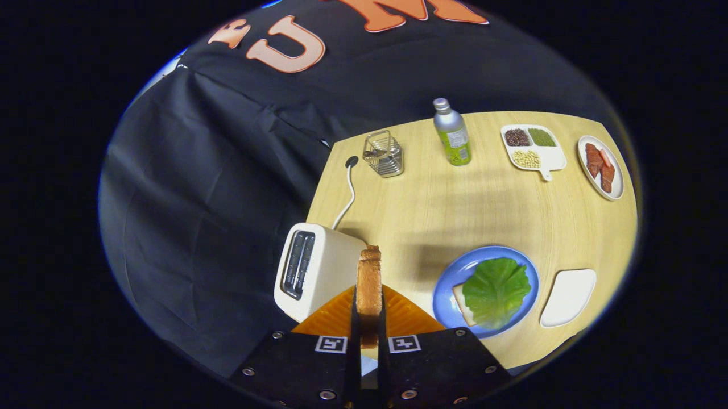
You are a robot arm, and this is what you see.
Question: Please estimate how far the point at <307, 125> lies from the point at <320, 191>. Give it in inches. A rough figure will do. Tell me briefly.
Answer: About 20 inches.

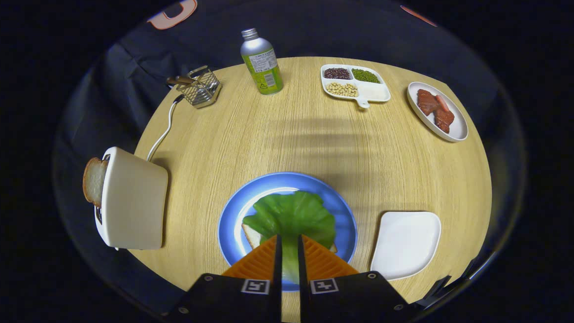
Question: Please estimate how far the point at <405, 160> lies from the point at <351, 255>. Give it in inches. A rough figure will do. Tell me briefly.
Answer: About 8 inches.

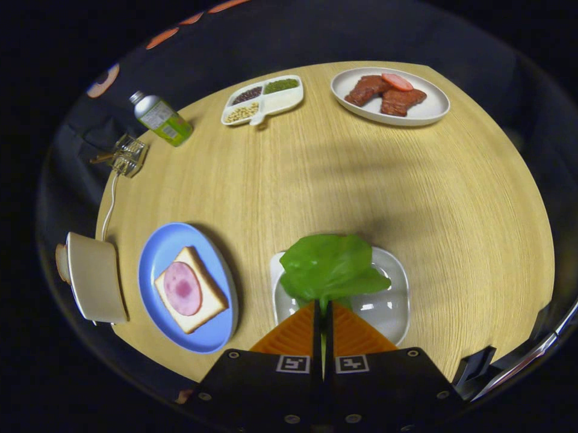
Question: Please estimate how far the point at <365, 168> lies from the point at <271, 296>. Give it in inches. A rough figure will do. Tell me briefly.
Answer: About 8 inches.

